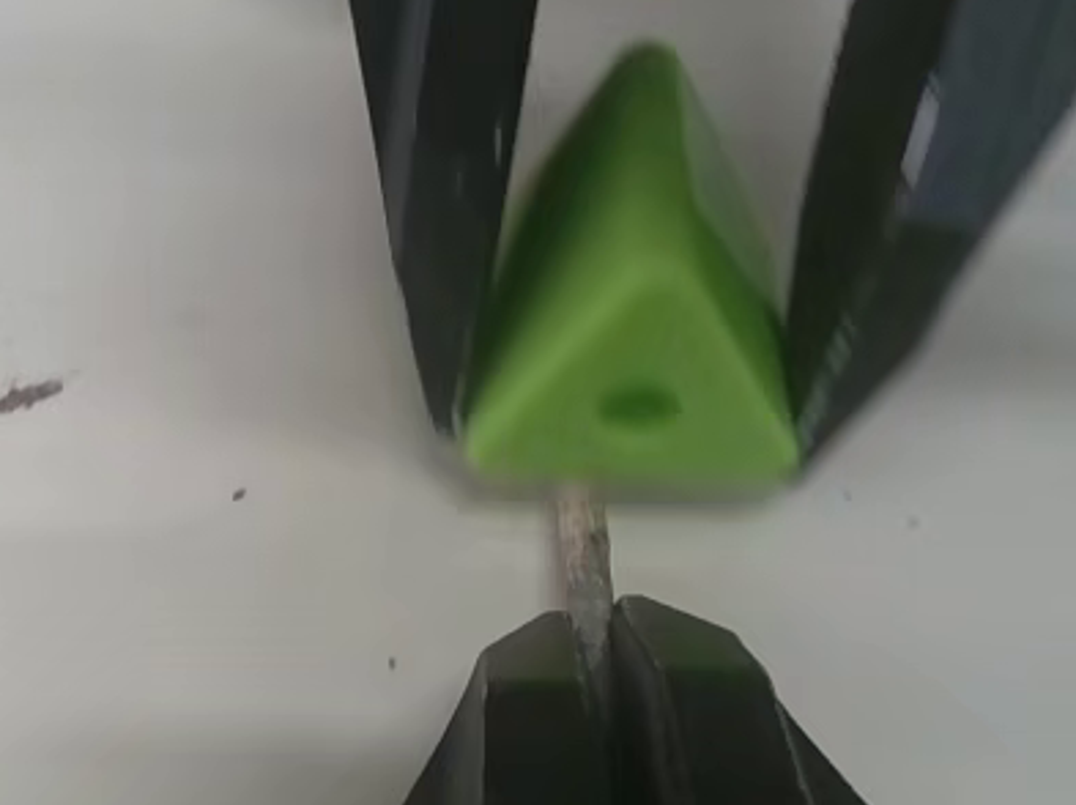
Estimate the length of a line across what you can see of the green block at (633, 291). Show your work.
Real size ≈ 4.3 cm
Edges: (630, 481), (639, 51)
Apparent size = √((639 − 630)² + (481 − 51)²) = 430 px
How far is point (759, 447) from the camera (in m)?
0.097
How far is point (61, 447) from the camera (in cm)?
10.5
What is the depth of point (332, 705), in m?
0.096
